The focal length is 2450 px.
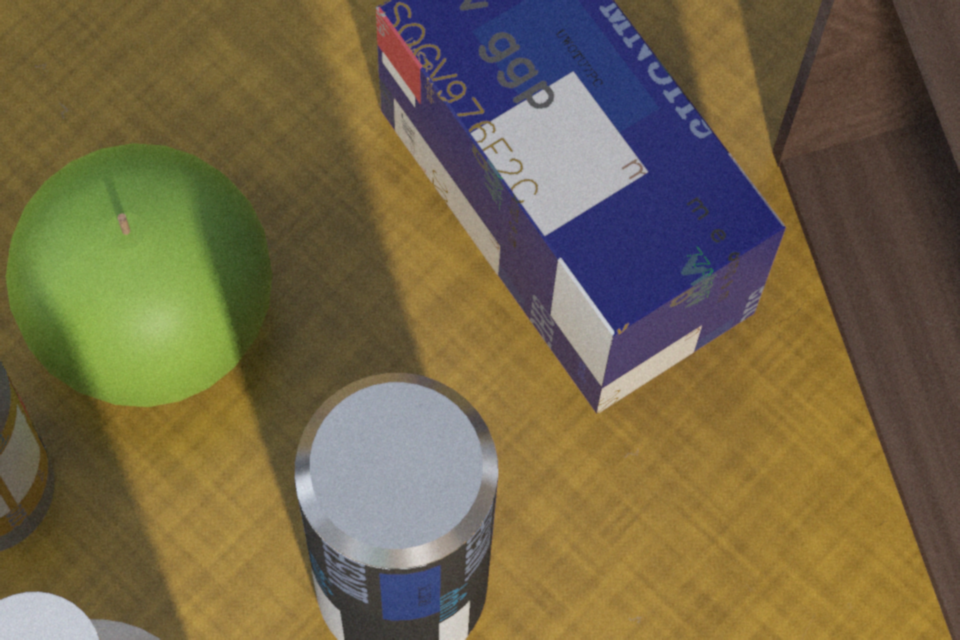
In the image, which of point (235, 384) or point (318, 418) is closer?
point (318, 418)

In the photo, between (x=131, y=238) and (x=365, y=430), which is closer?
(x=365, y=430)

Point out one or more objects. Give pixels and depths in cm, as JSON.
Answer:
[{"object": "box", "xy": [579, 178], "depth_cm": 72.6}]

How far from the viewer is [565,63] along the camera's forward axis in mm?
739

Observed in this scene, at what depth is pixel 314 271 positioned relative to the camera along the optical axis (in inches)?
31.36

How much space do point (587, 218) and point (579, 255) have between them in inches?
0.47

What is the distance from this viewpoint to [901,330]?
31.00 inches

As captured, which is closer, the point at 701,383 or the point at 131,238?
the point at 131,238

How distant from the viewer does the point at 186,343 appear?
72.6 centimetres

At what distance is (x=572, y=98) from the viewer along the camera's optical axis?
0.735 m

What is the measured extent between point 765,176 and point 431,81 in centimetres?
13.4

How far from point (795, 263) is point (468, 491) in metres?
0.207

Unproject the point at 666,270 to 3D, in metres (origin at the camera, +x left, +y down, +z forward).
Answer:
(-0.054, -0.014, 0.717)

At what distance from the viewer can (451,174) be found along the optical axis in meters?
0.777

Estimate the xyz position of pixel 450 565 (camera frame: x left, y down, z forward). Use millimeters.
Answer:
(8, 65, 645)

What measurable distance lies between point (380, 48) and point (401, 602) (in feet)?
0.626

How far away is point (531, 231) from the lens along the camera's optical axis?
2.386 feet

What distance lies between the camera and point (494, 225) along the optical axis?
763mm
